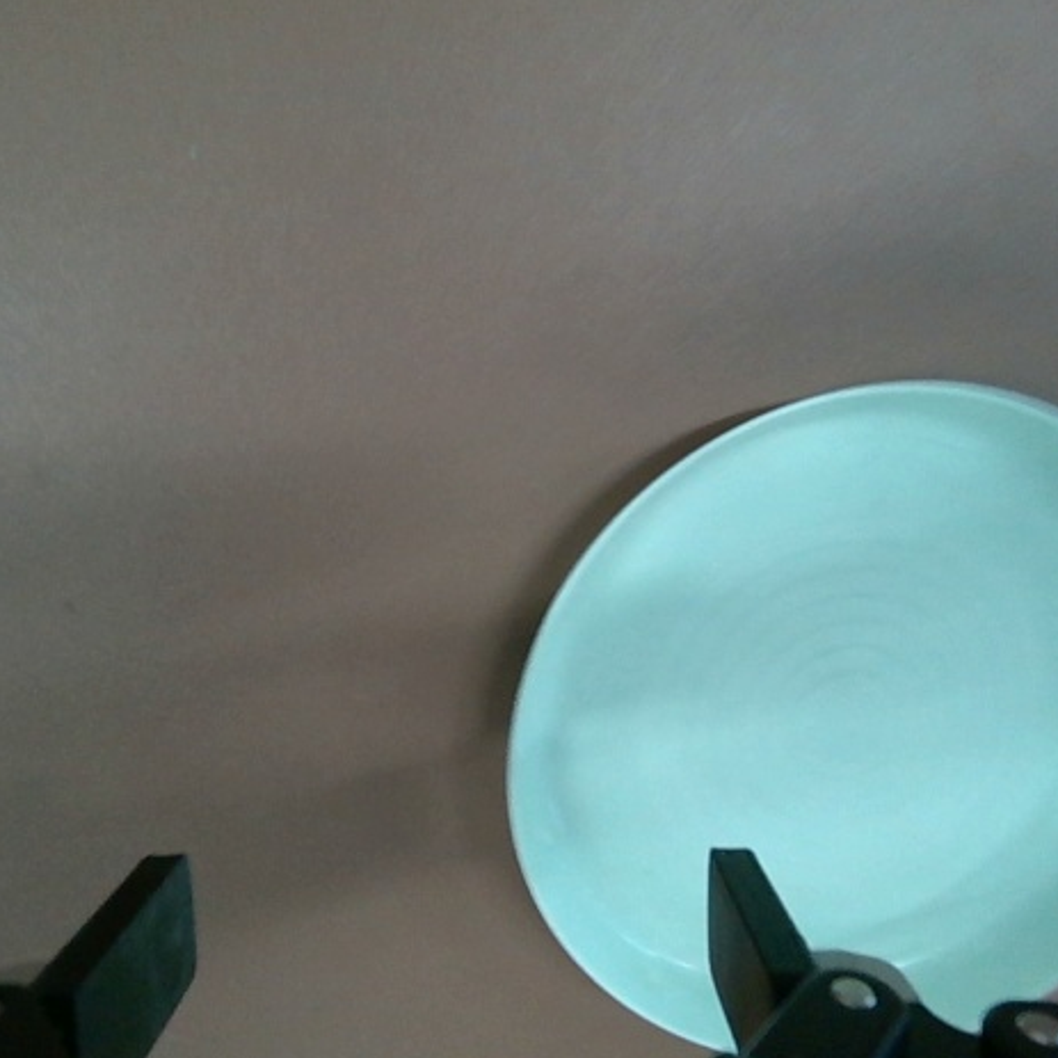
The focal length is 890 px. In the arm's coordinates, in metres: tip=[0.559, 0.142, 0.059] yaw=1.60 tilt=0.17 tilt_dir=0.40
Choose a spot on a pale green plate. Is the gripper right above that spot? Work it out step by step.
Pale green plate: pixel (896, 645)
Going straight down, the gripper lands at: (452, 704)
Gap right in the picture ≈ 0.118 m
Gap up in the picture ≈ 0.012 m
Picture right, in the arm's axes = (cos(yaw), sin(yaw)) = (cos(1.60), sin(1.60)) = (-0.029, 1.000)
Picture up, in the arm's axes = (-sin(yaw), cos(yaw)) = (-1.000, -0.029)
Move = gap right × picture right + gap up × picture up = 0.118 × (-0.029, 1.000) + 0.012 × (-1.000, -0.029) = (-0.015, 0.118) m
New position = tip + move = (0.559, 0.142) + (-0.015, 0.118) = (0.544, 0.260) m
Distance to move = √((-0.015)² + 0.118²) = 0.119 m
Lined up (within 0.02 m)? 0.119 ≥ 0.02, so no
